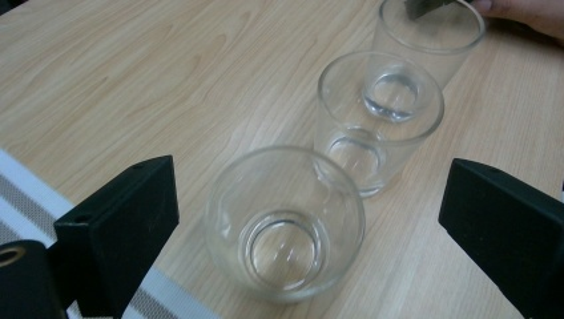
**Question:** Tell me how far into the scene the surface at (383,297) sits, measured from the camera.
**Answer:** The camera is 19.0 centimeters from the surface at (383,297).

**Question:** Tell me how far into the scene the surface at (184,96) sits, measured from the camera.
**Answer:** The camera is 28.2 centimeters from the surface at (184,96).

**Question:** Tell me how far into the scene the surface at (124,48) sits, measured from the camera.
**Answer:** The camera is 31.9 centimeters from the surface at (124,48).

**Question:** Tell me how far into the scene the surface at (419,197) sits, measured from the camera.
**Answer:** The camera is 22.7 centimeters from the surface at (419,197).

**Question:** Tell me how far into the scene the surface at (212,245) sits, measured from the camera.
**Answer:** The camera is 20.8 centimeters from the surface at (212,245).

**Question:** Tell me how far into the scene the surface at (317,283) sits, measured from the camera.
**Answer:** The camera is 18.7 centimeters from the surface at (317,283).

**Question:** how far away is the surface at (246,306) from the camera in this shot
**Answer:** 18.8 centimeters.

